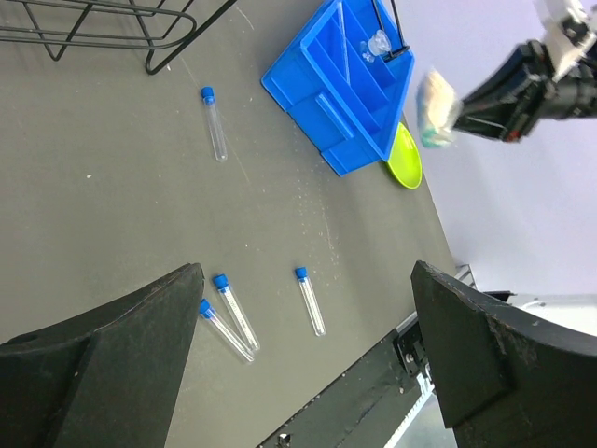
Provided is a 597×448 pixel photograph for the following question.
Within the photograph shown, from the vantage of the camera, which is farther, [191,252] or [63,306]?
[191,252]

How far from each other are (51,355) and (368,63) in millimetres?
668

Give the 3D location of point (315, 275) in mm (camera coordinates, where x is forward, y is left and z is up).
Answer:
(475, -16, -67)

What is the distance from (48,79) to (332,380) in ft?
1.393

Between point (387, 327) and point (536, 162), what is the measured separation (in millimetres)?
487

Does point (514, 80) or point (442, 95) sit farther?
point (442, 95)

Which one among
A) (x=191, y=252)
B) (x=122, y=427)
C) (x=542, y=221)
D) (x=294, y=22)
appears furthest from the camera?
(x=542, y=221)

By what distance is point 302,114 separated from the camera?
509 millimetres

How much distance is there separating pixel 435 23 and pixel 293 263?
69.0 centimetres

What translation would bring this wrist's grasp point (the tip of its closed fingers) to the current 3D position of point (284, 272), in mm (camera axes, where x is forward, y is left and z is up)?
(288, 23, -38)

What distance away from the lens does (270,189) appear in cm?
45.7

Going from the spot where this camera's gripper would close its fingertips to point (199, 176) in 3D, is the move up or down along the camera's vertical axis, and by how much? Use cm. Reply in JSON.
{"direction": "up", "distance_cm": 6.9}

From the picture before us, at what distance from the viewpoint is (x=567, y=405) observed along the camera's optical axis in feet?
0.198

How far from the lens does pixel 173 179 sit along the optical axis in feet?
1.184

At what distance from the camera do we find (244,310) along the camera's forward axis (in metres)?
0.382

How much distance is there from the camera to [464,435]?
0.100m

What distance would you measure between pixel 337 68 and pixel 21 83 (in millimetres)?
420

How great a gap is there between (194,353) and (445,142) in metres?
0.374

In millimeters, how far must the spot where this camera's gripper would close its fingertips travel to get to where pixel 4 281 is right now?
228

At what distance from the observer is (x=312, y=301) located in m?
0.455

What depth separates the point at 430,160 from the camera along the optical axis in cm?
87.2

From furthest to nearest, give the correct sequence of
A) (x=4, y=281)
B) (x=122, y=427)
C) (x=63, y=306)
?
(x=63, y=306), (x=4, y=281), (x=122, y=427)

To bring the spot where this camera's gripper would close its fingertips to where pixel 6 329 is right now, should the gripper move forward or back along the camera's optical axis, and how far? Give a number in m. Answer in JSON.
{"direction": "forward", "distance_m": 0.091}

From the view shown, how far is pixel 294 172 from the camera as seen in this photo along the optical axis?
49.7 centimetres

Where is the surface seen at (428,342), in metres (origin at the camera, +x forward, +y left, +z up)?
(0.128, -0.044, -0.041)

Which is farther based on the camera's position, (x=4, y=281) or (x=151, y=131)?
(x=151, y=131)

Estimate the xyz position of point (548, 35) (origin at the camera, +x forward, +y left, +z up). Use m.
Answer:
(0.371, -0.252, 0.194)
